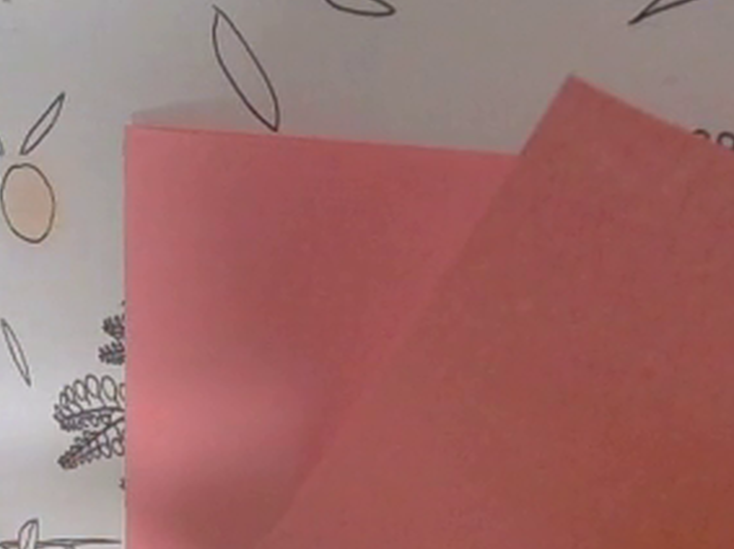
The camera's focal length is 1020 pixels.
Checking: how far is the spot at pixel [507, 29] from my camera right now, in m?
In this image, the depth of the spot at pixel [507, 29] is roughly 0.083 metres.
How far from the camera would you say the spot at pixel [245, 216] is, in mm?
Measured from the camera, the spot at pixel [245, 216] is 99 millimetres away.
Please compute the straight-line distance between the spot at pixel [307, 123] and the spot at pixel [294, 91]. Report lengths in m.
The 3D distance between the spot at pixel [307, 123] and the spot at pixel [294, 91] comes to 0.003 metres.
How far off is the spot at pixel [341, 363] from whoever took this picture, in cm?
Along the camera's viewing axis, the spot at pixel [341, 363] is 9.6 centimetres out.
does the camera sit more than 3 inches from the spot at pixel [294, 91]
yep
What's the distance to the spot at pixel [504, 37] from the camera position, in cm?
From the viewpoint of this photo, the spot at pixel [504, 37] is 8.3 centimetres away.
